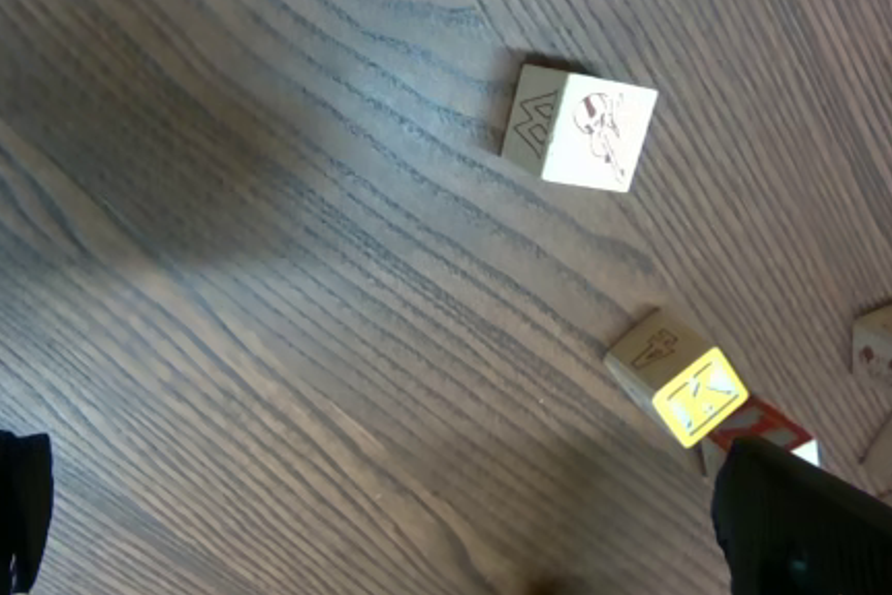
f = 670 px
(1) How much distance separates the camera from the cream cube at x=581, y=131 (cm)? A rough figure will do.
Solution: Around 19 centimeters
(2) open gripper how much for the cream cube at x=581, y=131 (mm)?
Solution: Around 40 millimeters
